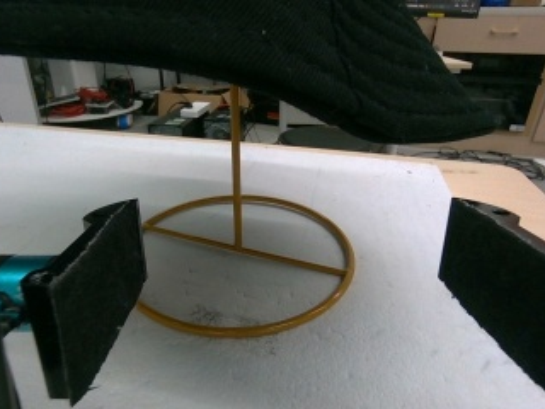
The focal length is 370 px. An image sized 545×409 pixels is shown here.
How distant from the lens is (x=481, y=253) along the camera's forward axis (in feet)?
0.300

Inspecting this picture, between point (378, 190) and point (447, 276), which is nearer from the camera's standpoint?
point (447, 276)

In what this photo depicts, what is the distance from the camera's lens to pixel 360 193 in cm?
35.6

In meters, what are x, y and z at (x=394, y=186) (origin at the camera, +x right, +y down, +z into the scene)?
(0.120, -0.018, 0.372)

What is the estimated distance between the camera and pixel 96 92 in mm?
2752

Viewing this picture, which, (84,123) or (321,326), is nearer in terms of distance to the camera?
(321,326)

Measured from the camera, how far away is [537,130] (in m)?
2.402

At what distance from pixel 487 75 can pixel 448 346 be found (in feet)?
8.700

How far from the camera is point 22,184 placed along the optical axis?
1.145 feet

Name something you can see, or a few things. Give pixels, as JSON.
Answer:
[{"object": "hat brim", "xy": [234, 43]}]

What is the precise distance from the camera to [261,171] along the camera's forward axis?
1.314 ft

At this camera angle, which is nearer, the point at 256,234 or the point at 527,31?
the point at 256,234

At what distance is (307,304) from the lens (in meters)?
0.215

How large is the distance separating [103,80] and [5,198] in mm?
3299

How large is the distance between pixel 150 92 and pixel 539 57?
9.295ft

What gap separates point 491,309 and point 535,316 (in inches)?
0.50

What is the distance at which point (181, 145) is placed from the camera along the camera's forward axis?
1.536 feet

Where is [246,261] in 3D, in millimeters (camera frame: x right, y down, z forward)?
(-18, 38, 250)
